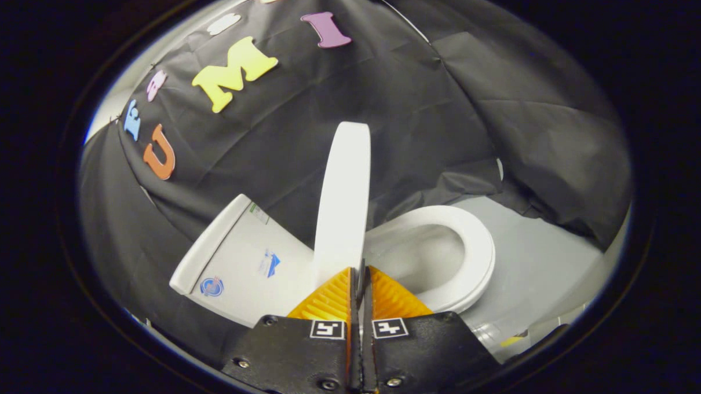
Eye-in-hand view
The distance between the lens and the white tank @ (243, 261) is 14.0 inches.
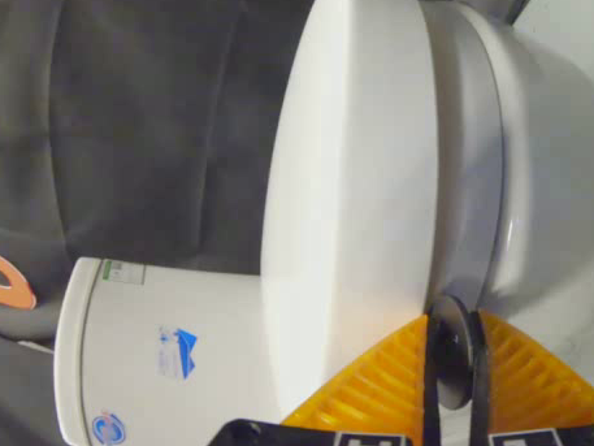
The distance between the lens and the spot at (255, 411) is 18.6 inches.
